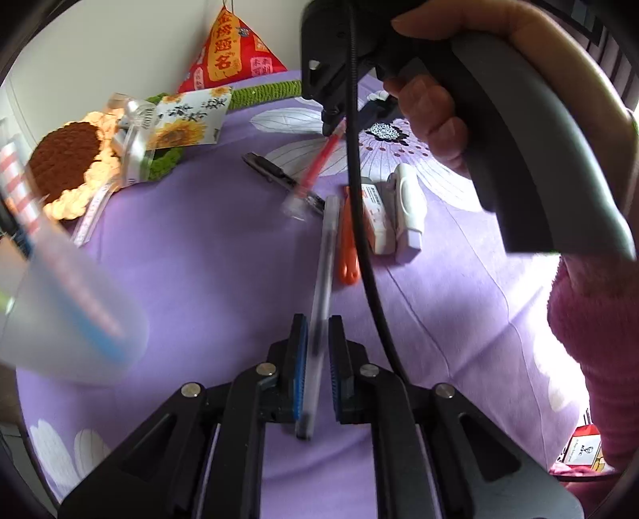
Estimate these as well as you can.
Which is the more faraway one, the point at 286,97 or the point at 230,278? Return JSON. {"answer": "point at 286,97"}
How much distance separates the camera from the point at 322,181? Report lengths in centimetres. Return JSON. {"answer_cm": 18.4}
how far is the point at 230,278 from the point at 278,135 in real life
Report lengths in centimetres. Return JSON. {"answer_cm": 14.8}
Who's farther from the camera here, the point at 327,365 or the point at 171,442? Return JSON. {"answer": "point at 327,365"}
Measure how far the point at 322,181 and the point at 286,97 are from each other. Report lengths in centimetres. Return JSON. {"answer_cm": 16.0}
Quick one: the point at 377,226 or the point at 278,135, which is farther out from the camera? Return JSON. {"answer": "point at 278,135"}
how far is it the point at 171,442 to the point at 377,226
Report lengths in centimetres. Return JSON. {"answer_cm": 14.9}
